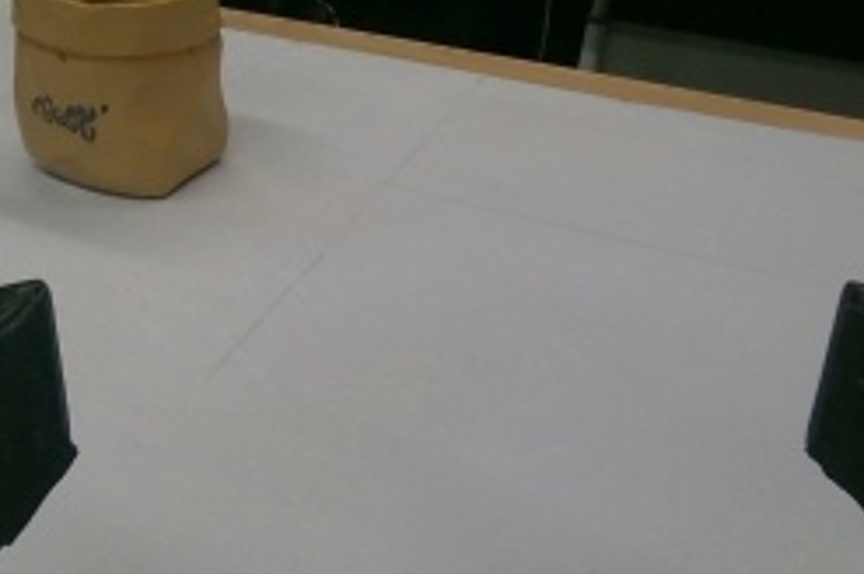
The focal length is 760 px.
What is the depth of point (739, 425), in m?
0.212
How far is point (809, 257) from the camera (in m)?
0.285
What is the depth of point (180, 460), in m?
0.196
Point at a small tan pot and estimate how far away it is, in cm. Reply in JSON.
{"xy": [120, 99], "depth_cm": 27.9}
